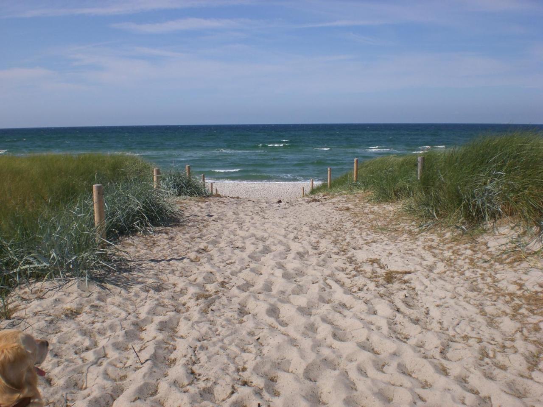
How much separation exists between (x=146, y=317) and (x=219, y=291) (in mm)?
919

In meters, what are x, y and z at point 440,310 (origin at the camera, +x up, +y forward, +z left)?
(-1.01, 4.23, -1.60)

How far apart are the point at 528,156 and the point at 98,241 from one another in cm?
576

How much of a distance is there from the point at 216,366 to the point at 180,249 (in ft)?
9.85

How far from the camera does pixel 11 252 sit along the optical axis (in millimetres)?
4613

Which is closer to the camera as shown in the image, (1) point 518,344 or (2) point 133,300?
(1) point 518,344

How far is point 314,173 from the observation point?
2647cm

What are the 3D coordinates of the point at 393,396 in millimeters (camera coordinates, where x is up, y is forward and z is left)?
(-1288, 2984, -817)

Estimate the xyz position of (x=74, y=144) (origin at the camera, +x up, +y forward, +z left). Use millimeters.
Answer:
(6737, 50875, 22480)

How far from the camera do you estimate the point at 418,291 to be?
15.3 ft

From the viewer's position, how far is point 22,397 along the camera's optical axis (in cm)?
158

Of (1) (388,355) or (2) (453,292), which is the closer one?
(1) (388,355)

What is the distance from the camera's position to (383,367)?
10.9ft

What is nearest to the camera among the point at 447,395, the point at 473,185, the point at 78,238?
the point at 447,395

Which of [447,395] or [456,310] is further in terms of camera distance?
[456,310]

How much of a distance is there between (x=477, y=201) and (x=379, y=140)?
5244cm

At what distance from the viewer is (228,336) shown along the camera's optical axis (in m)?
3.77

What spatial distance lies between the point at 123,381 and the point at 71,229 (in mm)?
2554

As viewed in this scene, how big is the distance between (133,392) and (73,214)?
3.44 meters

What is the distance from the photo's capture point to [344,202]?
9.90 metres

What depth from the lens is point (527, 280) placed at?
4582 mm

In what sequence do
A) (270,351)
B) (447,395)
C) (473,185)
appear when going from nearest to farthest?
(447,395)
(270,351)
(473,185)

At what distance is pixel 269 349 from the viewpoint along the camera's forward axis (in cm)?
355
